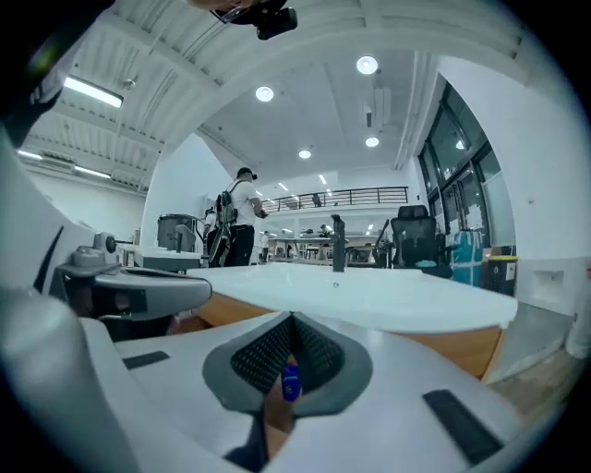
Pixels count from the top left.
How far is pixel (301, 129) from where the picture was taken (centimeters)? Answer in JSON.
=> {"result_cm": 457}
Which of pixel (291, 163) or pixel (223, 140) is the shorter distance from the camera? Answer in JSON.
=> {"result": "pixel (223, 140)"}
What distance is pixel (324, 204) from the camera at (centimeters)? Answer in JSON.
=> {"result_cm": 632}
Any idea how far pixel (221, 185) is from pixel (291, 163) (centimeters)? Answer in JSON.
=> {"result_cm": 406}
